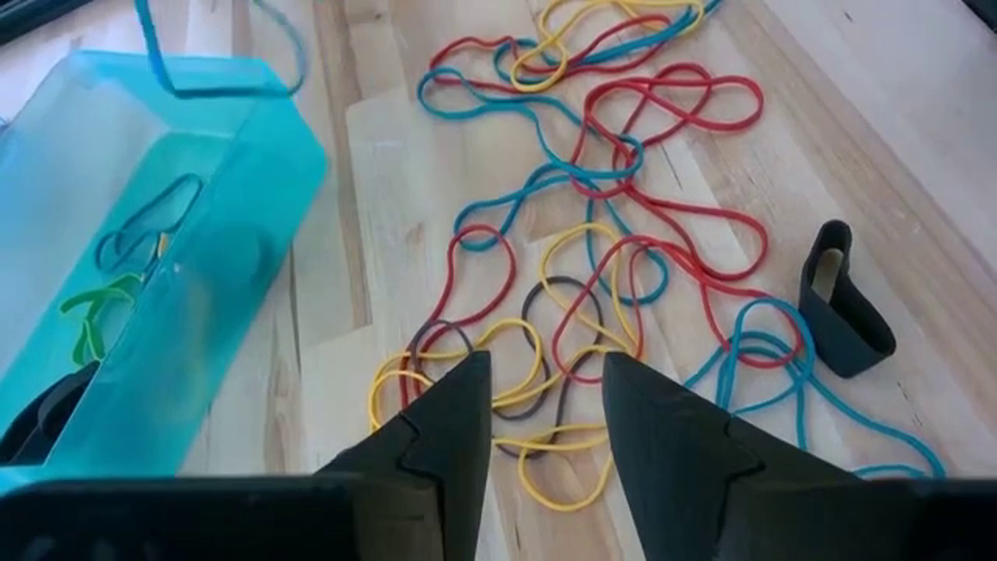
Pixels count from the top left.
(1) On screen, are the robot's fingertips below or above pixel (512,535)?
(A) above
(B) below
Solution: (A)
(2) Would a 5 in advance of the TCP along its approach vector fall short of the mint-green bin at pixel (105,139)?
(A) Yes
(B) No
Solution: (A)
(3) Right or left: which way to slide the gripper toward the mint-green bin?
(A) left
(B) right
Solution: (A)
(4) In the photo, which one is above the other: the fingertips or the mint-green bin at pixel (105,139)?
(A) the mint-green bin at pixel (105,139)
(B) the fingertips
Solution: (A)
